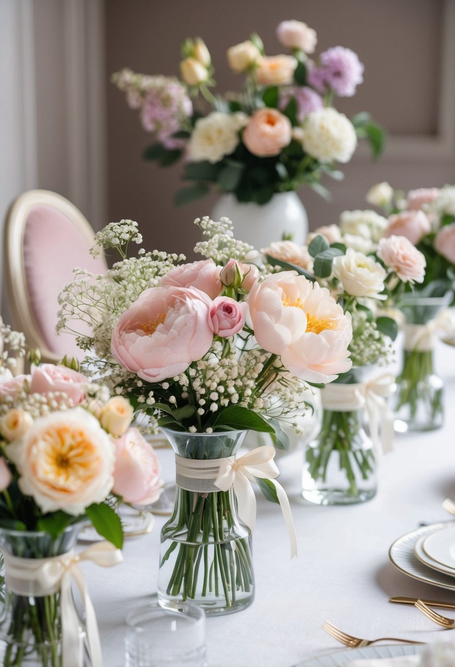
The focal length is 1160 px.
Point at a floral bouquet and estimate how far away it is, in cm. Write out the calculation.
Pixel: (209, 385)
Edge pixels: (195, 222), (235, 610)
Span in pixels = √((235 − 195)² + (610 − 222)²) = 390 px
True span ≈ 37.2 cm
Depth = focal length × true span ÷ span in pixels = 1160 × 37.2 ÷ 390 = 110.6 cm
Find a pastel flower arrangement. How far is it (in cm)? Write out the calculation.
Pixel: (254, 117)
Edge pixels: (142, 125), (368, 114)
Span in pixels = √((368 − 142)² + (125 − 114)²) = 226 px
True span ≈ 49.4 cm
Depth = focal length × true span ÷ span in pixels = 1160 × 49.4 ÷ 226 = 253.6 cm
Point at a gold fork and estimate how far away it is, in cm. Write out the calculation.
Pixel: (357, 639)
Edge pixels: (322, 629), (423, 642)
Span in pixels = √((423 − 322)² + (642 − 629)²) = 102 px
True span ≈ 9.6 cm
Depth = focal length × true span ÷ span in pixels = 1160 × 9.6 ÷ 102 = 109.2 cm
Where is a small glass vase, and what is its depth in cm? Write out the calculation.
Pixel: (204, 534)
Edge pixels: (202, 433), (207, 613)
Span in pixels = √((207 − 202)² + (613 − 433)²) = 180 px
True span ≈ 17.4 cm
Depth = focal length × true span ÷ span in pixels = 1160 × 17.4 ÷ 180 = 112.1 cm
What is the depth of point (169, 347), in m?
1.023
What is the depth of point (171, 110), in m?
2.628
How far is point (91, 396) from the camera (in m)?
0.985
